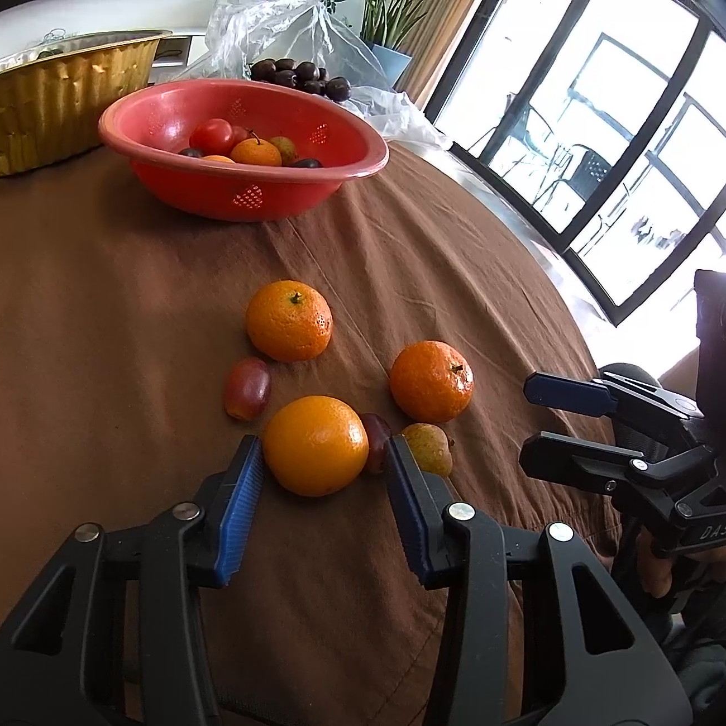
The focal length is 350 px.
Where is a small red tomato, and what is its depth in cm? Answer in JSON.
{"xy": [210, 137], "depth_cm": 19.7}
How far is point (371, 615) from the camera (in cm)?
10.6
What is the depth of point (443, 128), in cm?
207.4
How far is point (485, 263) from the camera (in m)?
0.279
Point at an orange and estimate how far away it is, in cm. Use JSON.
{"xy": [316, 439], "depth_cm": 10.6}
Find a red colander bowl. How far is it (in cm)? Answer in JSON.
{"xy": [148, 124], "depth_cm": 19.1}
